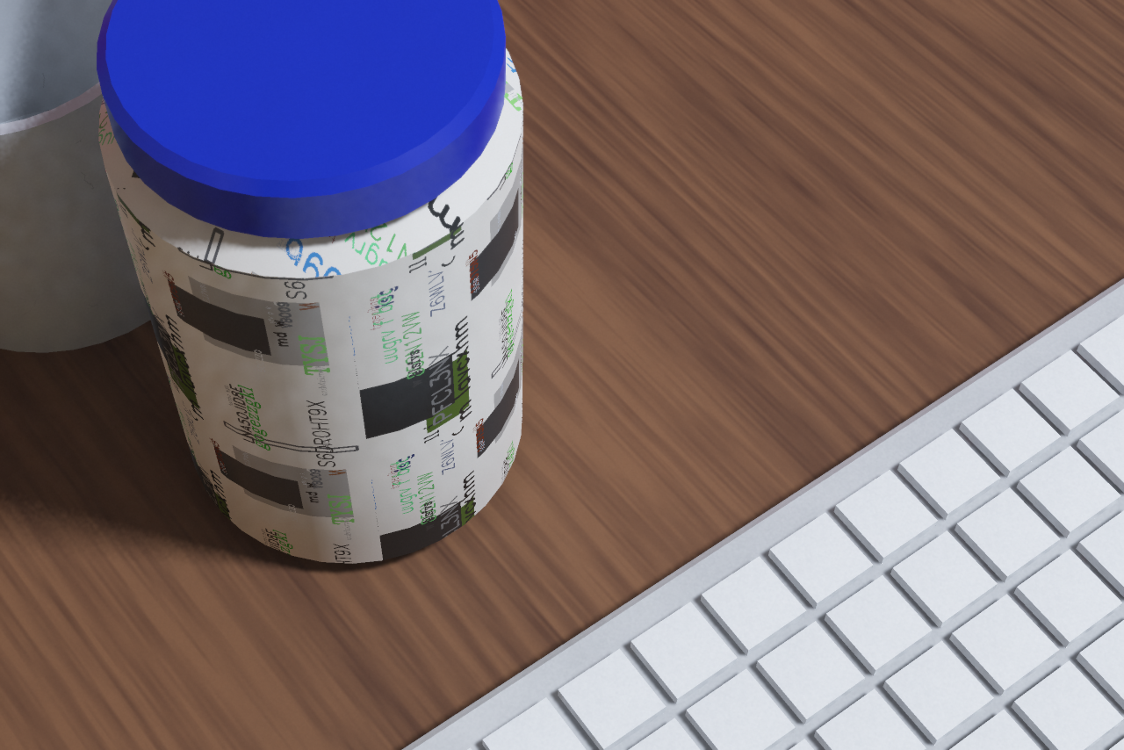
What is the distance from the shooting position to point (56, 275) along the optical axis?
16.12 inches

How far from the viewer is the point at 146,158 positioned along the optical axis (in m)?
0.301

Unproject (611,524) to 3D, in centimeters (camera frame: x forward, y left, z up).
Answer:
(41.0, -1.1, -3.5)

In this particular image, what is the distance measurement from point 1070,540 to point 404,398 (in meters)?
0.155

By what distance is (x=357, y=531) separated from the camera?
15.14 inches

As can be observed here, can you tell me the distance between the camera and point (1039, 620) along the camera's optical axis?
38.3 centimetres

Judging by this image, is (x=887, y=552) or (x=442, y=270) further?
(x=887, y=552)

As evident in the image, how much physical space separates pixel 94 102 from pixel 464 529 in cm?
12.5

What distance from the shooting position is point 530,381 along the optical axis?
1.415 feet

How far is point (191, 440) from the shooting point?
15.20 inches

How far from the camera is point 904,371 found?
43.5cm

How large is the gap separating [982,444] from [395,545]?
13.5cm

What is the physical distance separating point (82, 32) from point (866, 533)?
231 millimetres

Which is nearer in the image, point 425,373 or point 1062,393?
point 425,373

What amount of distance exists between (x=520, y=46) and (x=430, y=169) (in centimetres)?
19.9

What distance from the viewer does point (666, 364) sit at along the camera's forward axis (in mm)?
435

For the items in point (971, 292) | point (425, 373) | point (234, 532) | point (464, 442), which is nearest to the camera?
point (425, 373)

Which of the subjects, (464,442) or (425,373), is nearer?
(425,373)

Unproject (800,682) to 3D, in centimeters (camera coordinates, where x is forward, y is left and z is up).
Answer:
(37.1, -5.0, -6.4)

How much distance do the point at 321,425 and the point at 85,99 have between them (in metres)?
0.090

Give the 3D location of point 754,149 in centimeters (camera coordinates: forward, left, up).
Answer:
(47.3, -5.1, 6.0)

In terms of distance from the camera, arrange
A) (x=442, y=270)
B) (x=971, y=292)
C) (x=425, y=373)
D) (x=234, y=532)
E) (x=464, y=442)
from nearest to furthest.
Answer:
1. (x=442, y=270)
2. (x=425, y=373)
3. (x=464, y=442)
4. (x=234, y=532)
5. (x=971, y=292)

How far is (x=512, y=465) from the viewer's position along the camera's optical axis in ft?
1.372
